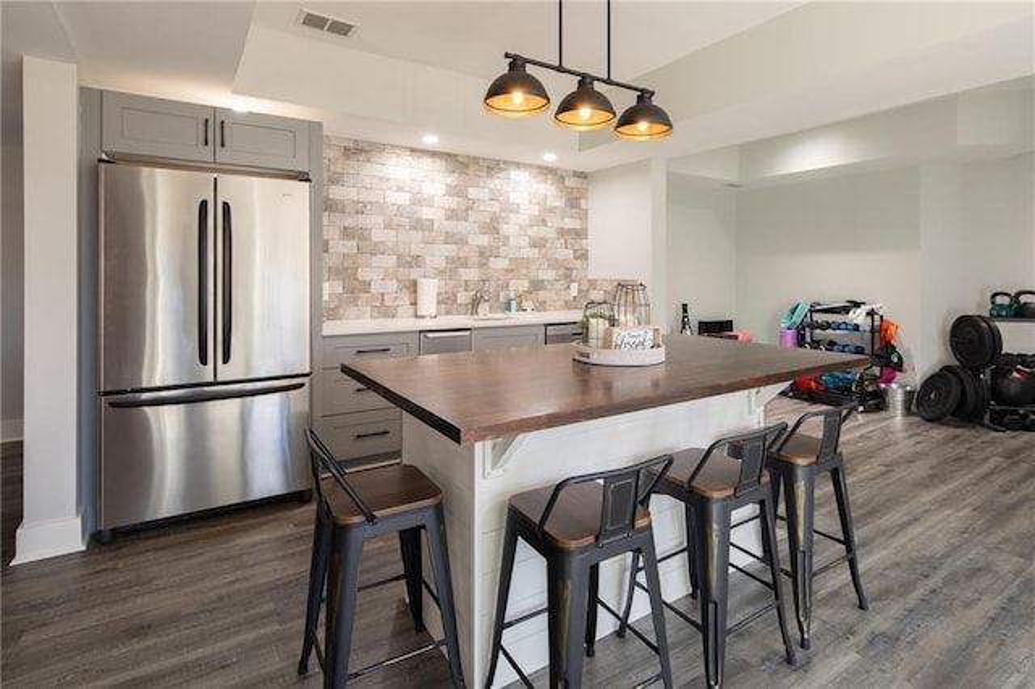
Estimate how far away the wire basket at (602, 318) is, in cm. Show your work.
Edge pixels: (598, 300), (598, 346)
Actual size ≈ 19.7 cm
Size in the image = 346 − 300 = 46 px
Focal length ≈ 570 px
Depth = focal length × actual size ÷ size in the image = 570 × 19.7 ÷ 46 = 244.1 cm
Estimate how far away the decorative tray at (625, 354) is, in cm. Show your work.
Edge pixels: (573, 354), (665, 356)
Actual size ≈ 37.7 cm
Size in the image = √((665 − 573)² + (356 − 354)²) = 92 px
Depth = focal length × actual size ÷ size in the image = 570 × 37.7 ÷ 92 = 233.6 cm
